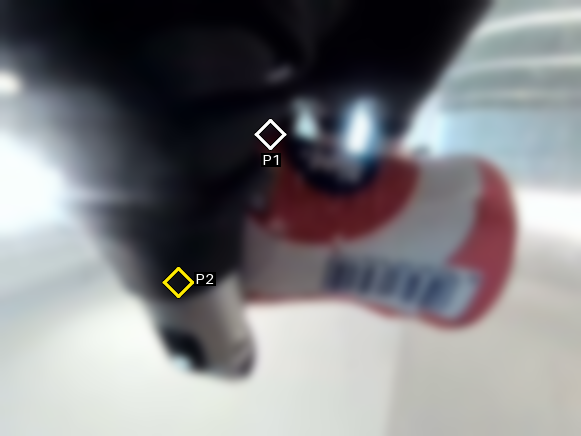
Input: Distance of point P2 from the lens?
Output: 2.6 in
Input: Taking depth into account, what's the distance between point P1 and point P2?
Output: 2.2 in
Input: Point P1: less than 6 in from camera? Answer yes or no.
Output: Yes
